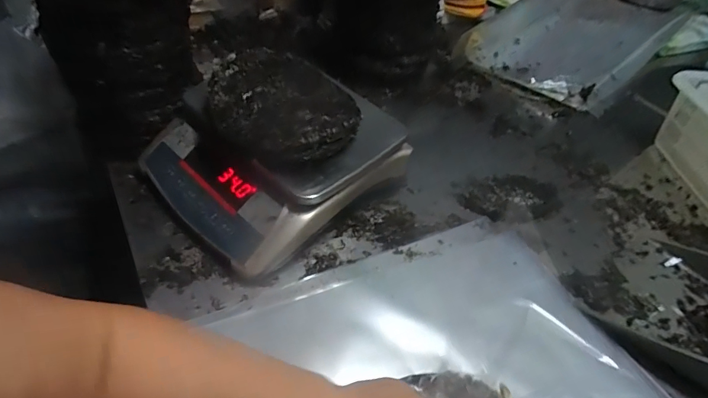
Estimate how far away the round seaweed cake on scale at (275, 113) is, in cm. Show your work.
Endpoints: (207, 111), (360, 111)
True size ≈ 21.5 cm
Size in pixels = 360 − 207 = 153 px
Focal length ≈ 410 px
Distance = focal length × true size / size in pixels = 410 × 21.5 / 153 = 57.6 cm
